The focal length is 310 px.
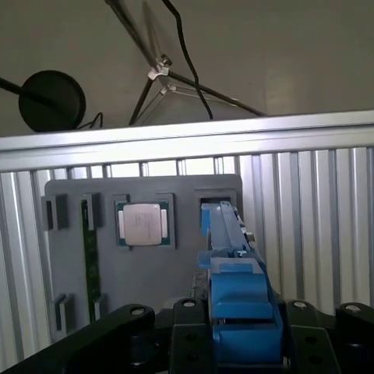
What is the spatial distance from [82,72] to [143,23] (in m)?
0.281

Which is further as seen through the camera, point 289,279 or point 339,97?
point 339,97

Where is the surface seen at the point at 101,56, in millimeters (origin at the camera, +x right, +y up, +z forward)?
(-311, 477, 1133)

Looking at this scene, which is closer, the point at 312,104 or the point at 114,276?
the point at 114,276

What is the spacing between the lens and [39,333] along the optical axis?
1.152 feet

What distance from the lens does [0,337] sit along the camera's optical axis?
0.355 meters

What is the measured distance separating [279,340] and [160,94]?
41.56 inches

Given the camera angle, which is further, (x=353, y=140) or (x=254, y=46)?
(x=254, y=46)

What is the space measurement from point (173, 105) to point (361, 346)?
105.7cm

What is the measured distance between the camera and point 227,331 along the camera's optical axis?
0.088m

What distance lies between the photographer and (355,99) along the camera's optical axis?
3.480 ft

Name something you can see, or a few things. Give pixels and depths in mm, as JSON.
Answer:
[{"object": "chip", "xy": [143, 223], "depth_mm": 312}]

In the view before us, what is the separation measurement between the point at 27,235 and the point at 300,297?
30.6cm

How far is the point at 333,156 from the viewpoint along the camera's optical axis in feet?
1.027

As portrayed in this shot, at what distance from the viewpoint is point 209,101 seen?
1085 millimetres

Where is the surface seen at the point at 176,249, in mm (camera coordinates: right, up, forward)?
(-11, -67, 325)

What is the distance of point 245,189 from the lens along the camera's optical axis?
1.055 ft

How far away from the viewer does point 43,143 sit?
334 millimetres
